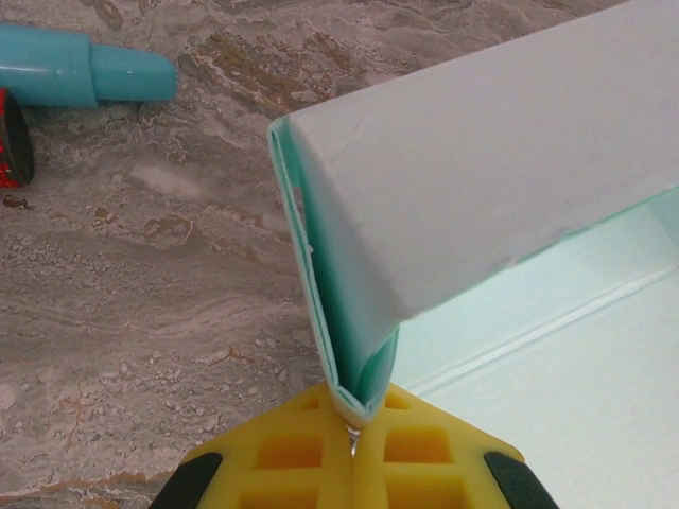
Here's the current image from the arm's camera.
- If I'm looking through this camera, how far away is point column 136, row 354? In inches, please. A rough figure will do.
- In camera coordinates, point column 136, row 354 has a depth of 7 in.
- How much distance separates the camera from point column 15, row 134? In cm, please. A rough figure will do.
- Point column 15, row 134 sits 17 cm from the camera.
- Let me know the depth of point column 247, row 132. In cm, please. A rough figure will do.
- Point column 247, row 132 has a depth from the camera of 23 cm.
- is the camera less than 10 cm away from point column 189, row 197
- no
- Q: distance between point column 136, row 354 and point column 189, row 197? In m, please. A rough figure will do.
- The vector from point column 136, row 354 to point column 189, row 197 has a length of 0.08 m.
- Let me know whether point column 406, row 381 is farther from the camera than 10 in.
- no
